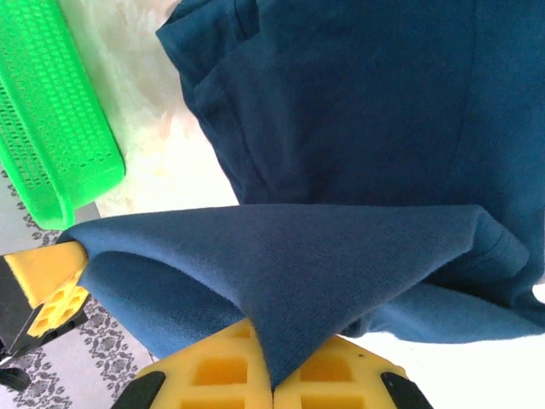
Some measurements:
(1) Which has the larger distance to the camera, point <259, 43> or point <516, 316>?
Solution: Point <259, 43>.
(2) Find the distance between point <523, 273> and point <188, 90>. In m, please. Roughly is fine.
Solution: 0.26 meters.
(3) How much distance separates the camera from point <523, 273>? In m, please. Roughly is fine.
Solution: 0.16 meters.
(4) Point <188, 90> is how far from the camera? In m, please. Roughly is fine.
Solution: 0.28 meters.
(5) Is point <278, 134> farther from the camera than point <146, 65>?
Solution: No.
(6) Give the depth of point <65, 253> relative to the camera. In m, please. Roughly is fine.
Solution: 0.20 meters.
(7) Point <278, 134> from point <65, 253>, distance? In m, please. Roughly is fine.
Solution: 0.15 meters.
